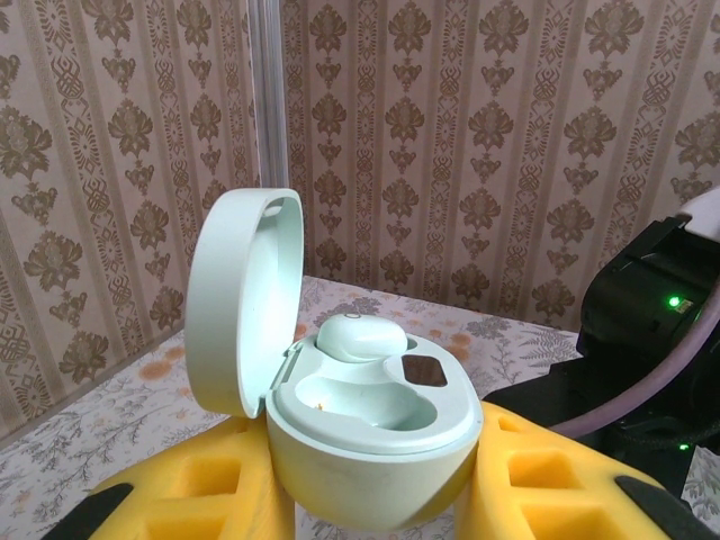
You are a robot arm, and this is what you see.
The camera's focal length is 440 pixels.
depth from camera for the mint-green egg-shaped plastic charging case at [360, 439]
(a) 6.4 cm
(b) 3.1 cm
(a)
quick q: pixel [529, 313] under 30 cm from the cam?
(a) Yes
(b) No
(b)
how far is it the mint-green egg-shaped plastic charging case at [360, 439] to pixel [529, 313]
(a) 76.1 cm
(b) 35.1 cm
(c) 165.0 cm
(a)
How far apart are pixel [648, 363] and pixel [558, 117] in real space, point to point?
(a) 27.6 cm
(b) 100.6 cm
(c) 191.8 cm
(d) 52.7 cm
(d)
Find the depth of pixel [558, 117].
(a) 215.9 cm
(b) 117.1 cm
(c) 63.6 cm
(c)
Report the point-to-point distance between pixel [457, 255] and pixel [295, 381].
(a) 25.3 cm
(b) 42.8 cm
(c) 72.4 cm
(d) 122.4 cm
(c)
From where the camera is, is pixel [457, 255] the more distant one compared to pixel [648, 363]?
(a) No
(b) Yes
(b)
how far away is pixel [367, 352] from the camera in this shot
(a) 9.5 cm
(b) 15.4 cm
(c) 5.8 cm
(a)
